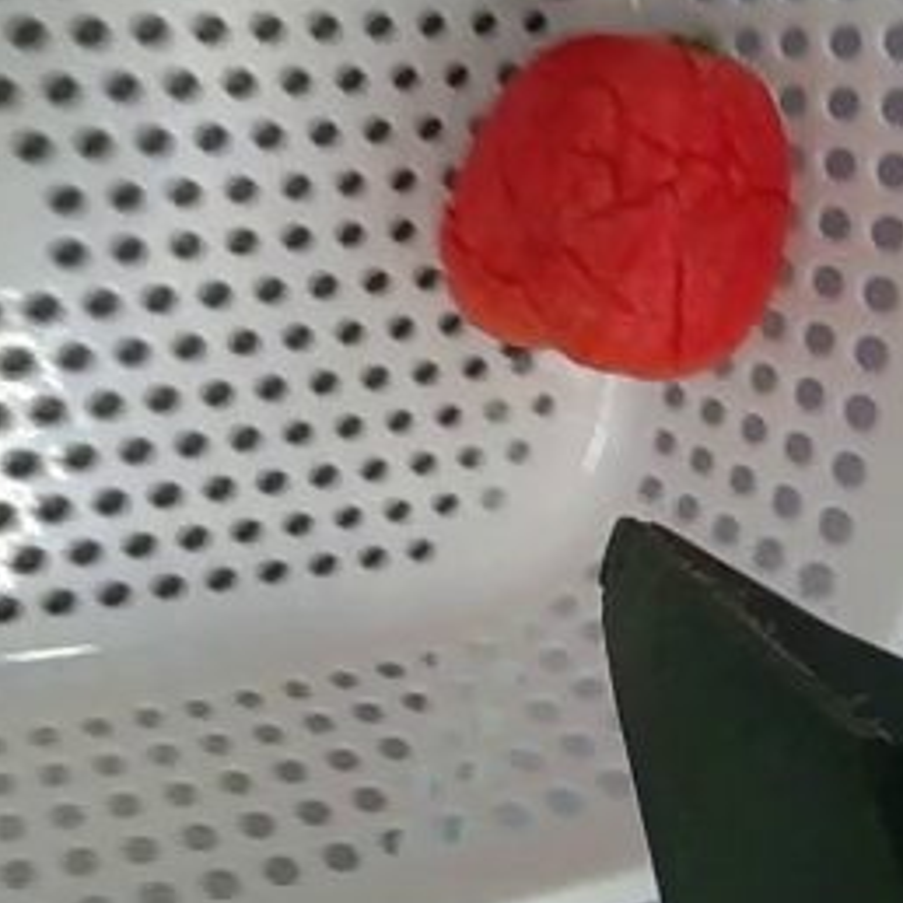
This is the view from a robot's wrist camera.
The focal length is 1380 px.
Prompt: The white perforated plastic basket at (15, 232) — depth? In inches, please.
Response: 10.6

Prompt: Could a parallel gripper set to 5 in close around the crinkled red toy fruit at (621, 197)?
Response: Yes

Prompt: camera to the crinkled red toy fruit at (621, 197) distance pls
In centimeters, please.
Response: 24.3

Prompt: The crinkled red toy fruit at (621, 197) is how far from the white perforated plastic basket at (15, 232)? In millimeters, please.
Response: 115

